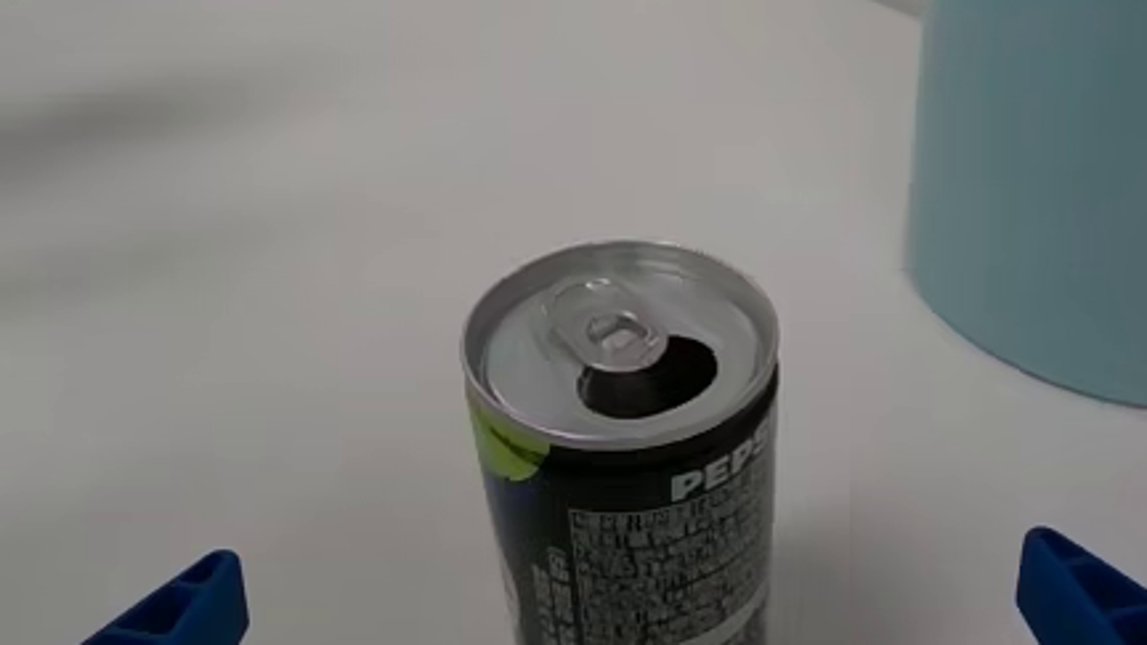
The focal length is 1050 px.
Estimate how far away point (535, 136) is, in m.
0.451
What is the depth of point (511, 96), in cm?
48.4
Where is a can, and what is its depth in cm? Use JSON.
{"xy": [625, 436], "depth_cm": 15.4}
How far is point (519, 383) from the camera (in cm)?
16.6
